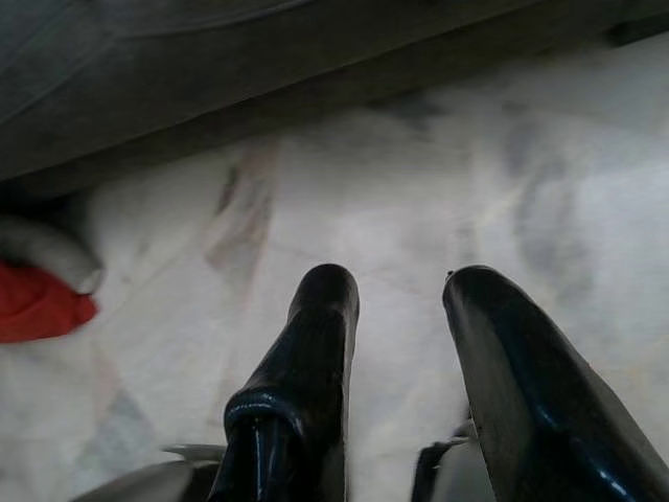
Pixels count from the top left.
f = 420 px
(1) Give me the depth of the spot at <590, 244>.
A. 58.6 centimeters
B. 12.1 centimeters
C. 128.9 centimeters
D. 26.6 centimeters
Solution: A
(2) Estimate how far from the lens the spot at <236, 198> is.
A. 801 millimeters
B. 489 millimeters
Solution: A
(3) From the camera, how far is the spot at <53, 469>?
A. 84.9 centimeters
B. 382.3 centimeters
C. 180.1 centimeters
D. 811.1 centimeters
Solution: A
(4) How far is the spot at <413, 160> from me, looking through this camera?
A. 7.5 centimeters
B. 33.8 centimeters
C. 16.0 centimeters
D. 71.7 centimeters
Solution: D
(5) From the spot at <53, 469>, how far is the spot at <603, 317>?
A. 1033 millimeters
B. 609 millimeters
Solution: A
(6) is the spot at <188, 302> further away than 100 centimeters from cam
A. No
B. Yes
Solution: A
